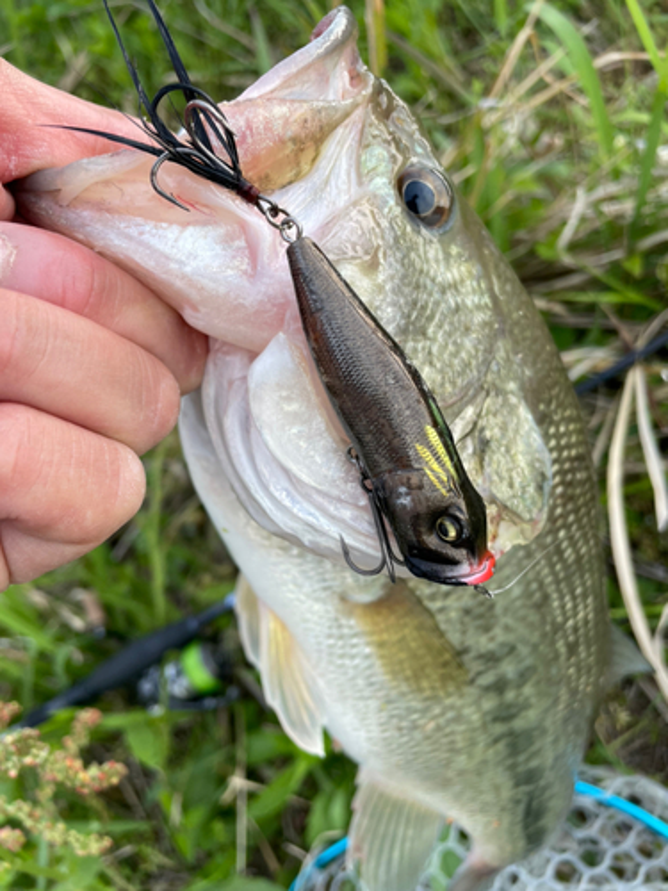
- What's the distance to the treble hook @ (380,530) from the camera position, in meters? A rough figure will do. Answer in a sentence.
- The treble hook @ (380,530) sits 0.16 m from the camera.
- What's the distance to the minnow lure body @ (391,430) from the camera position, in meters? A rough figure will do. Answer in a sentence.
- The minnow lure body @ (391,430) sits 0.15 m from the camera.
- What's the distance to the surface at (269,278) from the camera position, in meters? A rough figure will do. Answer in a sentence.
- The surface at (269,278) sits 0.15 m from the camera.
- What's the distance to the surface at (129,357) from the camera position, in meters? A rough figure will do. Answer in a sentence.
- The surface at (129,357) sits 0.16 m from the camera.
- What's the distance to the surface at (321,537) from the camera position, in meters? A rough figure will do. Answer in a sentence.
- The surface at (321,537) sits 0.17 m from the camera.
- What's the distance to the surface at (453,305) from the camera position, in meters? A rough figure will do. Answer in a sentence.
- The surface at (453,305) sits 0.17 m from the camera.
